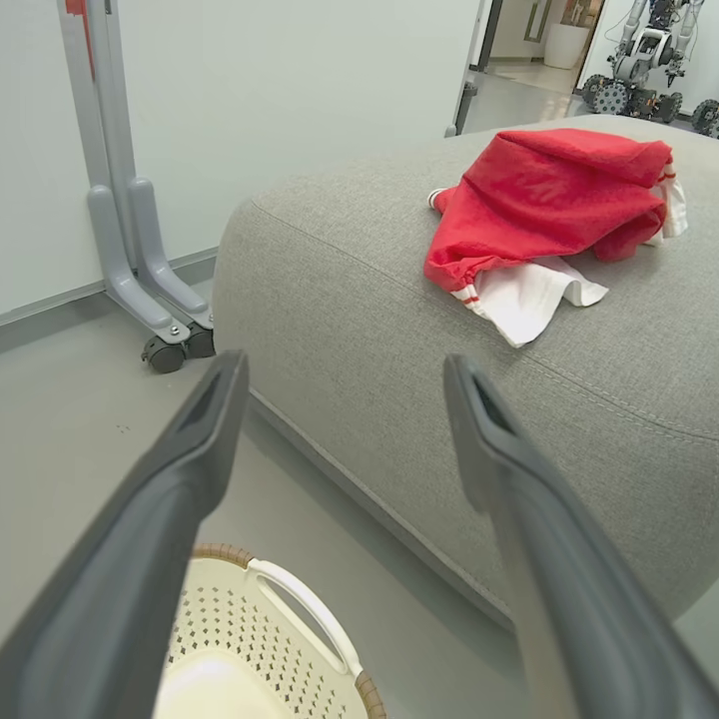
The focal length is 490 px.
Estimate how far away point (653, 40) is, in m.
2.968
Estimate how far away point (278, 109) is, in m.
0.907
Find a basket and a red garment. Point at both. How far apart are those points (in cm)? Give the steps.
Basket: at (253, 667), depth ≈ 44.4 cm
Red garment: at (558, 193), depth ≈ 36.7 cm
Difference across the image ≈ 48.0 cm
Depth difference = 44.4 − 36.7 = 7.7 cm
Distance = √(difference across the image² + depth difference²) = √(48.0² + 7.7²) = 48.6 cm
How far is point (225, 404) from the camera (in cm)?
9.1
